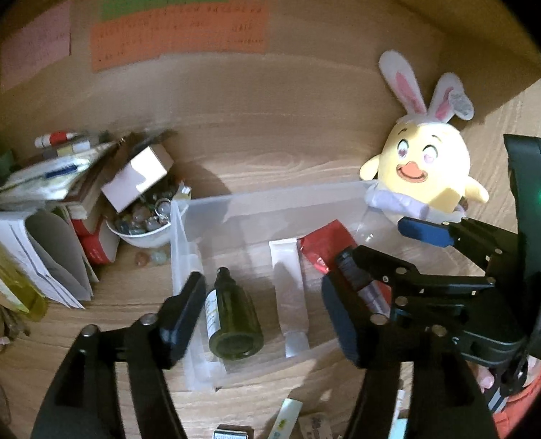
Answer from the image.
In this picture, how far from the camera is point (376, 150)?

The depth is 34.4cm.

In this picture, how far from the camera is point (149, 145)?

The depth is 18.7cm.

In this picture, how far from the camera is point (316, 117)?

The depth is 27.9cm.

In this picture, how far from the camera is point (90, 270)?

The depth is 18.5cm.

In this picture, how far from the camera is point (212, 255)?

The depth is 24.6cm.

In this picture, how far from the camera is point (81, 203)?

The depth is 15.2cm.

